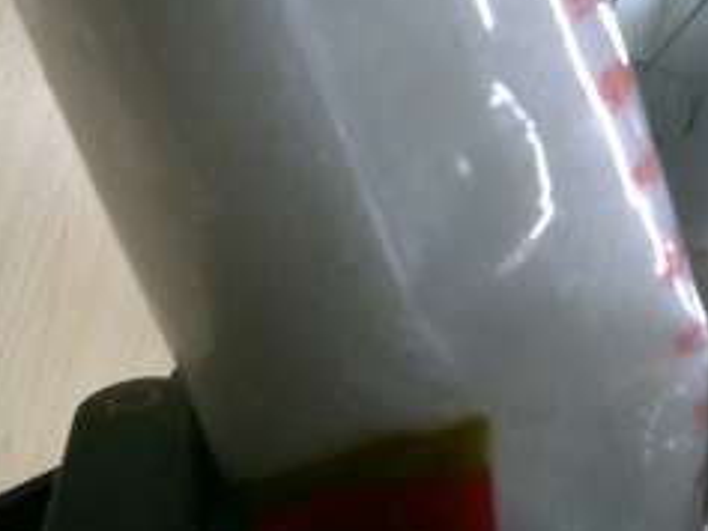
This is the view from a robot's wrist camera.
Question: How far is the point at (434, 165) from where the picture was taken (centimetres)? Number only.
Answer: 6.0

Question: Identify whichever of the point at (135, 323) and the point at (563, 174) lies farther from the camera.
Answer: point at (135, 323)

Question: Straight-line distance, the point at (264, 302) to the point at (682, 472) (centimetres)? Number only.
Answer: 4.8

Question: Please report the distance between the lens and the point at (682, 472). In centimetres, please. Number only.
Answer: 6.8

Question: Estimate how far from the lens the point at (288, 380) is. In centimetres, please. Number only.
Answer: 6.5

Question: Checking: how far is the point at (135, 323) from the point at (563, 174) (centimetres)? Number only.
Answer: 37.0

